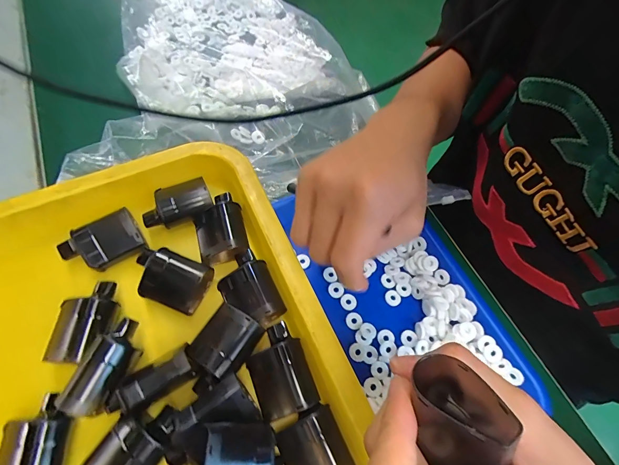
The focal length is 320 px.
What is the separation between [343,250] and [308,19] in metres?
0.372

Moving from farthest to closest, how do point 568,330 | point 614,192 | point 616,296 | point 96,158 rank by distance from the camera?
1. point 568,330
2. point 96,158
3. point 616,296
4. point 614,192

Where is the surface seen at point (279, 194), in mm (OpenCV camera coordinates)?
(-30, -38, 322)

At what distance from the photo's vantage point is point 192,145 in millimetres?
267

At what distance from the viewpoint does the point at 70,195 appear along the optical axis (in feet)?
0.803

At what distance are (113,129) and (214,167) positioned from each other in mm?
103

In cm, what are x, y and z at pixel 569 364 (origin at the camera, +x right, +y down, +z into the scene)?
(33.3, 16.9, 41.0)

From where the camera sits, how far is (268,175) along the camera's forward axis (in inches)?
12.69

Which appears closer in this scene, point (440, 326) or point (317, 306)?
point (317, 306)

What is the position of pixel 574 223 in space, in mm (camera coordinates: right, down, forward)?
(197, -6, 238)

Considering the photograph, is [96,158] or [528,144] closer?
[528,144]

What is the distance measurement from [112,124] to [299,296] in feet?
0.755

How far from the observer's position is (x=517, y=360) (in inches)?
9.56

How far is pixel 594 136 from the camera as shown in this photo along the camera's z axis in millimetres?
208

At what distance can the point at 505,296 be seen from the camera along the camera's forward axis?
1.573 feet

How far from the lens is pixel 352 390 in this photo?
194 millimetres

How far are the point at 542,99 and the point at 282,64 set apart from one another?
0.954 ft

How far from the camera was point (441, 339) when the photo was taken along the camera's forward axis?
258mm

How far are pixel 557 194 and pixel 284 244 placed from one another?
8.28 inches

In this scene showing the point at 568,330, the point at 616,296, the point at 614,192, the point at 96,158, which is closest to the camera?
the point at 614,192

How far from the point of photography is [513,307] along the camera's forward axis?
472 millimetres

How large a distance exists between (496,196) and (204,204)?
0.258 metres

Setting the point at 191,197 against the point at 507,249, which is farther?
the point at 507,249
